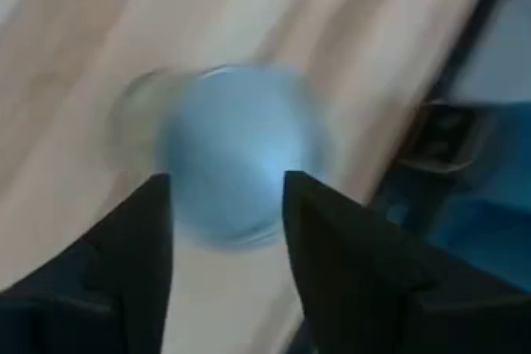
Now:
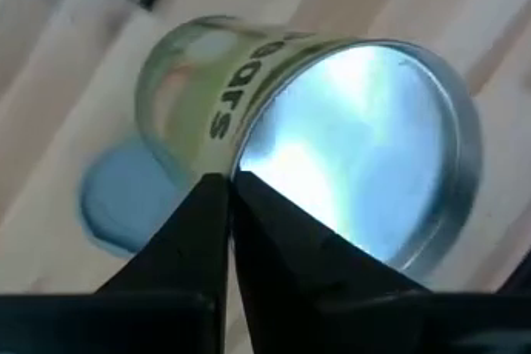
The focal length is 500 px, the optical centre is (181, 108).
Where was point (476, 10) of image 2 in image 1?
[241, 4]
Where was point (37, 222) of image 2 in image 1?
out of view
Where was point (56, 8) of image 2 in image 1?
out of view
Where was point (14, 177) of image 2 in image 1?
out of view
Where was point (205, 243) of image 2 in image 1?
on the gripper
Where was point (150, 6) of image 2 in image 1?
out of view
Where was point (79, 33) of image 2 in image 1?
out of view
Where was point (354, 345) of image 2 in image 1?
on the gripper
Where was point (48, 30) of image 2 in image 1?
out of view
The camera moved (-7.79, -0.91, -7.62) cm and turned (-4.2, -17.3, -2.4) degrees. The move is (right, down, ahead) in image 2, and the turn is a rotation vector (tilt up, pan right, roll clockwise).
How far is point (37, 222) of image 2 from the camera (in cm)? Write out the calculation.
Same point in image 1: out of view, so can't triangulate
Depth ≈ 34.8 cm
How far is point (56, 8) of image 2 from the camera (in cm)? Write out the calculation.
Same point in image 1: out of view, so can't triangulate
Depth ≈ 33.1 cm
